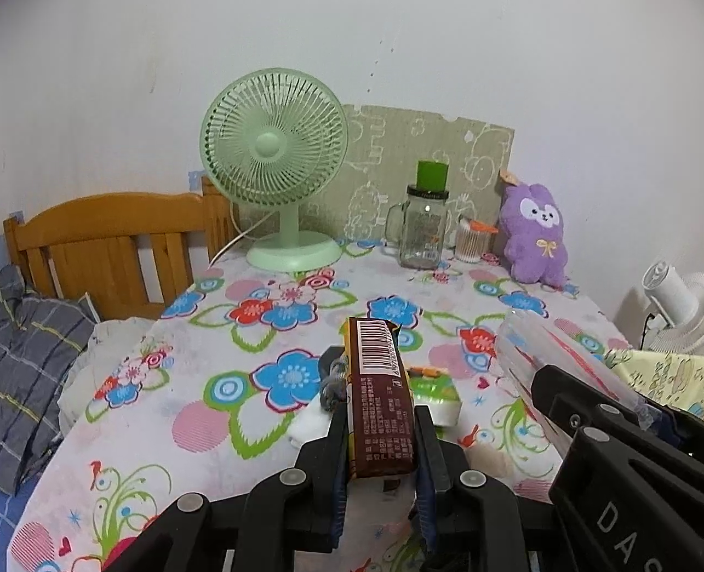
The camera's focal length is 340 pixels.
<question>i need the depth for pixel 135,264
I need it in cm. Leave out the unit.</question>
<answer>74.2</answer>
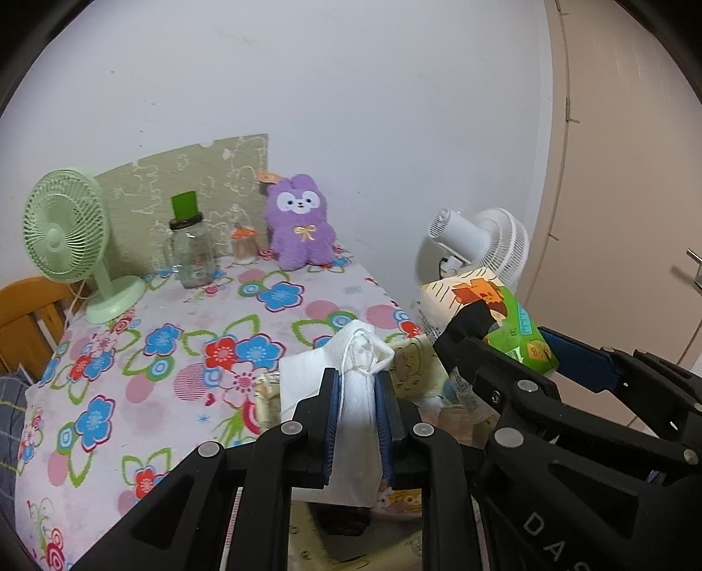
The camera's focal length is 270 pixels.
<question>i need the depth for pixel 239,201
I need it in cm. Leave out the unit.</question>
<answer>55.6</answer>
